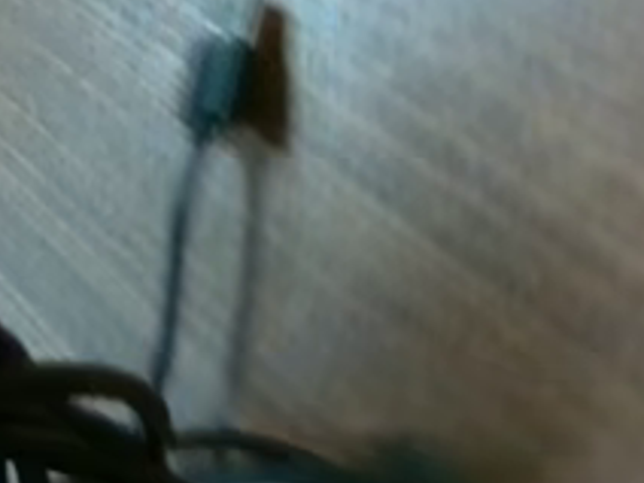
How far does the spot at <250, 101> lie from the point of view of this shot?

~194mm.

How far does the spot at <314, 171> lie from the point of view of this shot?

~187mm.

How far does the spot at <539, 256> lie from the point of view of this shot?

~168mm.

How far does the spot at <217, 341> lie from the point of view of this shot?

~193mm.

